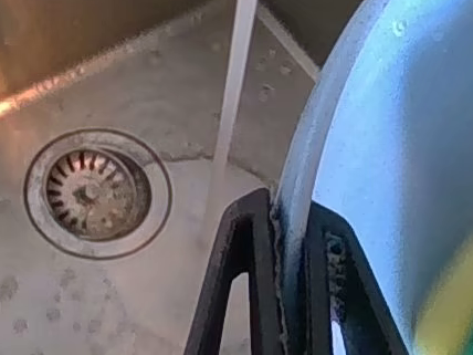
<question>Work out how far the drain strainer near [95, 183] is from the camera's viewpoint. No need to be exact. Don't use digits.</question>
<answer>Fifty-nine centimetres</answer>
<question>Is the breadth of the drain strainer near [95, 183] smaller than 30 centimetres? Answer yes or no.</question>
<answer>Yes</answer>
